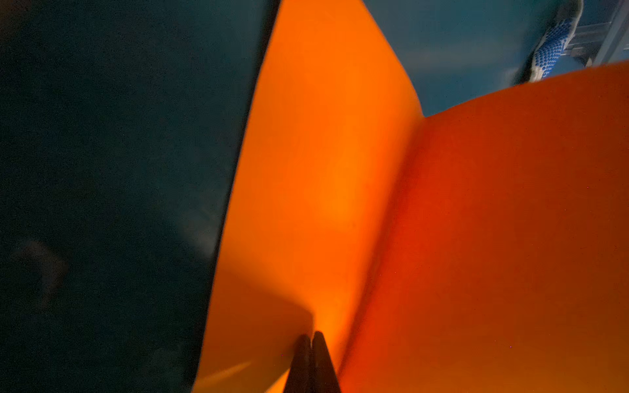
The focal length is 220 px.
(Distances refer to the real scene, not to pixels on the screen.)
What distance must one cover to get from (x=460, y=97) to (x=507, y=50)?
0.115 m

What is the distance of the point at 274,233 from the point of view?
0.067m

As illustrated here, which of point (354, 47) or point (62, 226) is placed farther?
point (354, 47)

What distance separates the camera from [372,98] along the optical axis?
83 mm

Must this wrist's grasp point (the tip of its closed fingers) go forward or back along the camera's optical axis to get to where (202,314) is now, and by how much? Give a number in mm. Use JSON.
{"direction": "back", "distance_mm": 38}

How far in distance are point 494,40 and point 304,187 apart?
0.649ft

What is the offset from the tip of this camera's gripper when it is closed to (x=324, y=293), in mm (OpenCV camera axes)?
(6, -17, 1)

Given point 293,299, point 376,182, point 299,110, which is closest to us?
point 299,110

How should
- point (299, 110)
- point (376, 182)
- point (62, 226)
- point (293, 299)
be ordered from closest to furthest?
point (62, 226) < point (299, 110) < point (293, 299) < point (376, 182)

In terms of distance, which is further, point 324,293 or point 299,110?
point 324,293

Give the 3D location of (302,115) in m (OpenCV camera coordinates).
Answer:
(-0.003, -0.025, 0.062)

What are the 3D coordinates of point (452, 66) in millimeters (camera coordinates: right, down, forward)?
(79, -75, 123)

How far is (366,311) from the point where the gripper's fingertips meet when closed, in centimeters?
4.1

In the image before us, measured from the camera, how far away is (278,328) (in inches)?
3.11

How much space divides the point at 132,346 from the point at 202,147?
0.042 m

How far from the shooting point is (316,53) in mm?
60

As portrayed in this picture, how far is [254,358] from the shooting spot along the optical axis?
7.4cm

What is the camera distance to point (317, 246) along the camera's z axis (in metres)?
0.084

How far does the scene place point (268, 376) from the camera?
3.22 inches

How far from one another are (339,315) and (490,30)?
198mm

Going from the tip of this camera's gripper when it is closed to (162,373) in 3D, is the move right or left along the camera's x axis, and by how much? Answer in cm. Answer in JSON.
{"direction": "left", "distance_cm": 3.5}

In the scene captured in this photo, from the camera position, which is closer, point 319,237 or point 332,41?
point 332,41

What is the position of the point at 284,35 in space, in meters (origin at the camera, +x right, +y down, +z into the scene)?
(-0.006, -0.038, 0.051)

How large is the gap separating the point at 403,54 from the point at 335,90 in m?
0.040

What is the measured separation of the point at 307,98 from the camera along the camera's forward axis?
0.062 metres

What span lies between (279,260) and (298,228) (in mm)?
12

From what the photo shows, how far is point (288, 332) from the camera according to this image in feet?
0.274
